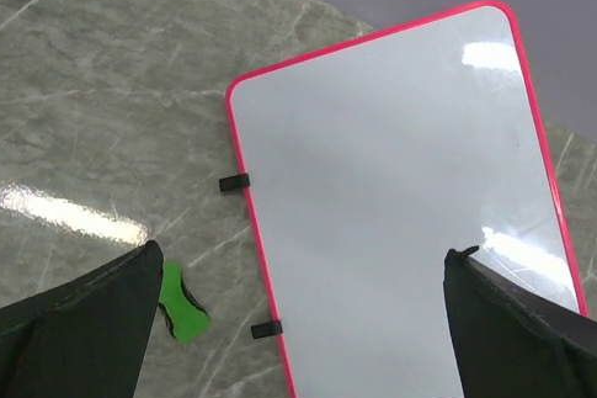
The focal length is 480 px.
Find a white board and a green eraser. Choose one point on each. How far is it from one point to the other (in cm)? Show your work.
White board: pixel (390, 146), depth ~ 44.3 cm
Green eraser: pixel (188, 320), depth ~ 45.0 cm
Offset in the image plane ~ 24.8 cm
Depth offset = 45.0 - 44.3 = 0.7 cm
Distance = sqrt(offset in the image plane**2 + depth offset**2) = sqrt(24.8**2 + 0.7**2) = 24.8 cm
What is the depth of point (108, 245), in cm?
45.0
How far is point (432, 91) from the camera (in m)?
0.432
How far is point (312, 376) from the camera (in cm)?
46.8
